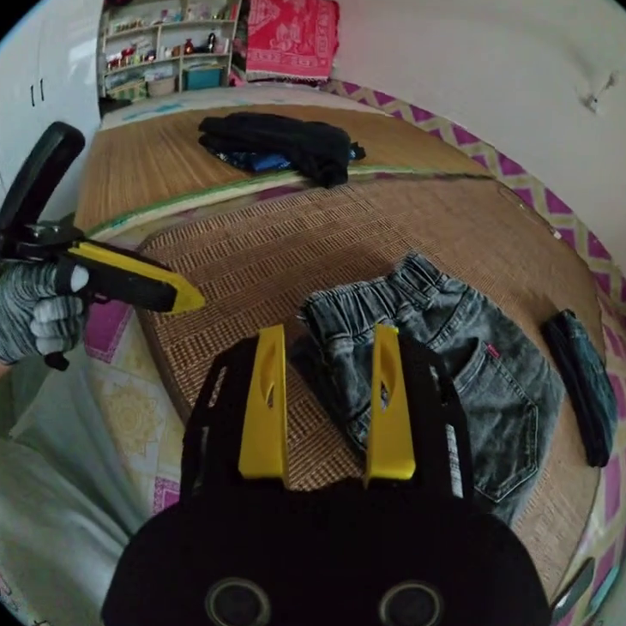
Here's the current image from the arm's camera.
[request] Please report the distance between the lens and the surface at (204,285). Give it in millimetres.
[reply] 420 millimetres
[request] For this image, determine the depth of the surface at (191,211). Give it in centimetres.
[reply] 54.8 centimetres
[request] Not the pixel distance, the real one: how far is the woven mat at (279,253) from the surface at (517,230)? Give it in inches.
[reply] 48.8 inches
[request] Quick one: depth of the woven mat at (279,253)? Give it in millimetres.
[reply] 498 millimetres
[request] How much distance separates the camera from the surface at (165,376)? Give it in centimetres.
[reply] 32.7 centimetres
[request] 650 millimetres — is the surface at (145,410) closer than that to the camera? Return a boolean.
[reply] true
